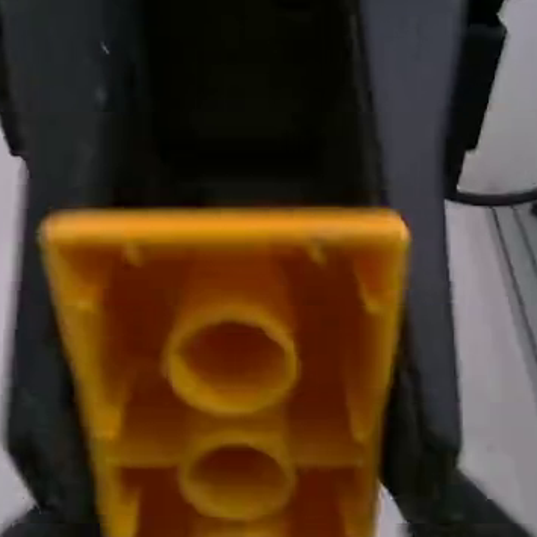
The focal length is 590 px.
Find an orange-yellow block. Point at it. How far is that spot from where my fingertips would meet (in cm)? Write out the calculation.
Where the fingertips would meet: at (260, 477), depth ≈ 9.5 cm
Orange-yellow block: at (230, 333), depth ≈ 6.5 cm
Forward = object depth − fingertip depth = 6.5 − 9.5 = -3.0 cm
Right of the fingertips ≈ -0.3 cm
Down from the fingertips ≈ -2.7 cm
Distance = √(forward² + right² + down²) = √((-3.0)² + (-0.3)² + (-2.7)²) = 4.0 cm
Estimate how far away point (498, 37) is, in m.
0.12
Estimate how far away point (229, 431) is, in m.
0.06
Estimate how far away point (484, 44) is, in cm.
12.2
